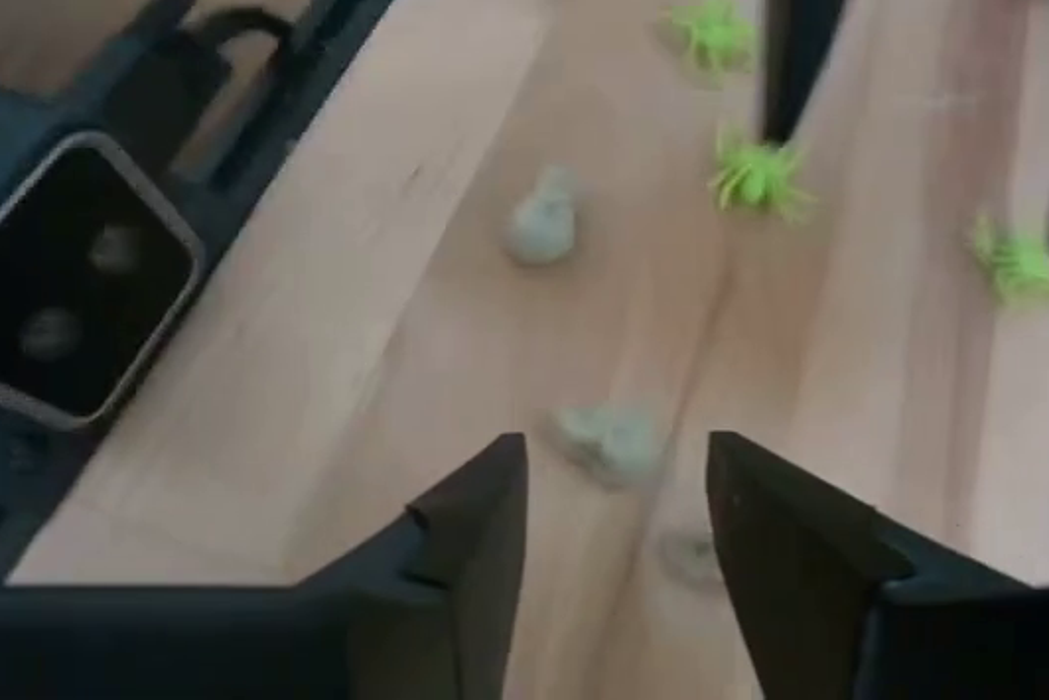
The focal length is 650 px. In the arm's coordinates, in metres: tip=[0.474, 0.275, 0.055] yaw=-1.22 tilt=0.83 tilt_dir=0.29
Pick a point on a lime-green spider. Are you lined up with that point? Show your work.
Lime-green spider: at (754, 180)
Where the gripper would land, going straight down: (593, 501)
Offset right in the picture ≈ 0.044 m
Offset up in the picture ≈ 0.084 m
Picture right, in the arm's axes = (cos(yaw), sin(yaw)) = (cos(-1.22), sin(-1.22)) = (0.344, -0.939)
Picture up, in the arm's axes = (-sin(yaw), cos(yaw)) = (0.939, 0.344)
Move = offset right * picture right + offset up * picture up = 0.044 * (0.344, -0.939) + 0.084 * (0.939, 0.344) = (0.094, -0.012) m
Goal = tip + move = (0.474, 0.275) + (0.094, -0.012) = (0.568, 0.263) m
Length of the move = sqrt(0.094^2 + (-0.012)^2) = 0.095 m
Lined up (within 0.02 m)? 0.095 >= 0.02, so no
